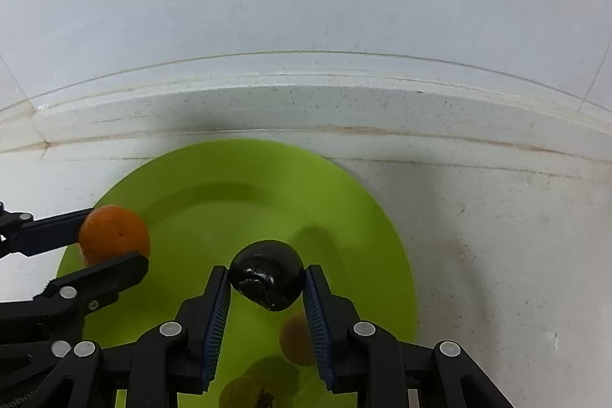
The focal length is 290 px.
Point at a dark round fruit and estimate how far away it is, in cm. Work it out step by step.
Location: (268, 270)
Edges: (239, 252), (301, 293)
Span in pixels = √((301 - 239)² + (293 - 252)²) = 74 px
True span ≈ 2.9 cm
Depth = focal length · true span / span in pixels = 290 · 2.9 / 74 = 11.4 cm
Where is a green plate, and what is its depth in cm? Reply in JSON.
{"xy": [205, 199], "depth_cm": 18.9}
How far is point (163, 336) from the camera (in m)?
0.068
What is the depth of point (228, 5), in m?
0.160
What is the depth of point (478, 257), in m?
0.147
